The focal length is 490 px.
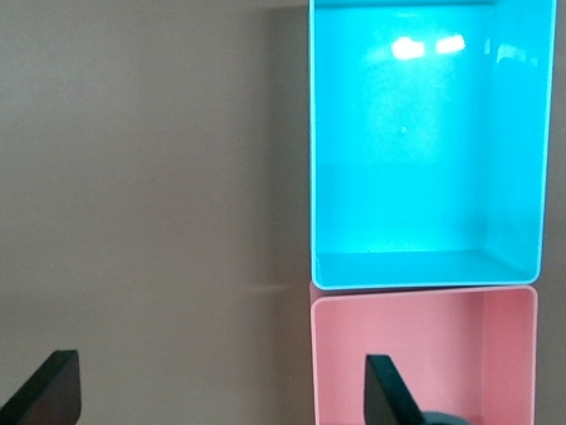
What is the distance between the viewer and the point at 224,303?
0.62 m

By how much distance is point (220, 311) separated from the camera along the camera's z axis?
0.62 m

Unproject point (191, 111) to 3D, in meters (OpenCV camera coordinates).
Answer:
(-0.110, -0.121, 0.574)

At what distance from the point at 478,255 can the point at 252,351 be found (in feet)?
1.00

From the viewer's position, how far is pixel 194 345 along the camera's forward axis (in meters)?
0.62

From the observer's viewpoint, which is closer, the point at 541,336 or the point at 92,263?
the point at 92,263

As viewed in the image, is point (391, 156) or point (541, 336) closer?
point (391, 156)

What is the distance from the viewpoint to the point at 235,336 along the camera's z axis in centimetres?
62.5

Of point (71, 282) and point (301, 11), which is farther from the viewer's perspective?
point (71, 282)

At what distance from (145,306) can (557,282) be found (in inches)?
20.56

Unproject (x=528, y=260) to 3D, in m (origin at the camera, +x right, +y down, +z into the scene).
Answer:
(0.262, 0.051, 0.535)

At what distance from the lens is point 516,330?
1.880ft

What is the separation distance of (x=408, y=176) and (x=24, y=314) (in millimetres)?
512

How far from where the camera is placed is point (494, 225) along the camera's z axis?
0.60m

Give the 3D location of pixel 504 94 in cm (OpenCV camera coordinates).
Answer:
(25.6, -13.6, 56.6)

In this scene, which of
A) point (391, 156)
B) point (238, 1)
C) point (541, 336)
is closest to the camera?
point (238, 1)

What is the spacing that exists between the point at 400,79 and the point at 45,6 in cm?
42.8

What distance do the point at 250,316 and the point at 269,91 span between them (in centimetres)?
28.1

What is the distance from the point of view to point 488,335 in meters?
0.63

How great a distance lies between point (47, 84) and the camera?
0.56 m

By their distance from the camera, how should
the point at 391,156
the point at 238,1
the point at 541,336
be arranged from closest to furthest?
the point at 238,1, the point at 391,156, the point at 541,336

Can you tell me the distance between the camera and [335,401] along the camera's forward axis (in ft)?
2.12

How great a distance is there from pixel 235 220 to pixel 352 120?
0.19 m
